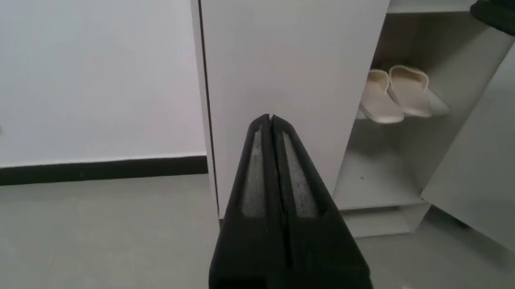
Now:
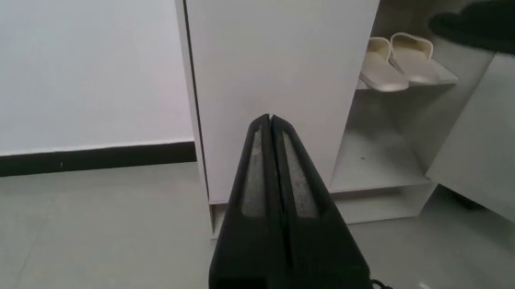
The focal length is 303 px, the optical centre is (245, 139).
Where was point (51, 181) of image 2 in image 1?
[72, 190]
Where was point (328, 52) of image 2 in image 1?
[329, 93]
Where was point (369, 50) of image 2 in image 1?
[369, 79]
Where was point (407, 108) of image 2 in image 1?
[406, 131]
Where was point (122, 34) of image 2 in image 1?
[144, 60]
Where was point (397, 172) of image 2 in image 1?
[394, 192]
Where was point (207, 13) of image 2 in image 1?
[225, 63]
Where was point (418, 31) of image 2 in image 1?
[416, 63]
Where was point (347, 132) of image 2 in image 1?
[349, 151]
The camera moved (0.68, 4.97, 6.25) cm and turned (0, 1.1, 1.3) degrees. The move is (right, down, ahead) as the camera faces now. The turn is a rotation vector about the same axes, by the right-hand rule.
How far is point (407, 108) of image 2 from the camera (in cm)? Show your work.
Same point in image 1: (406, 131)
Lens distortion: small
Corrected for the turn = (406, 131) rotated by (0, -1.1, -1.3) degrees = (398, 128)
Parallax in y = 128 - 108 = 20 px
Pixels from centre = 128 - 139 = -11 px
Depth = (focal length · move down - pixels from centre · move ahead) / parallax = (303 · 4.97 - (-11) · 6.25) / 20 = (1505.91 - (-68.75)) / 20 = 1574.66 / 20 = 78.7 cm
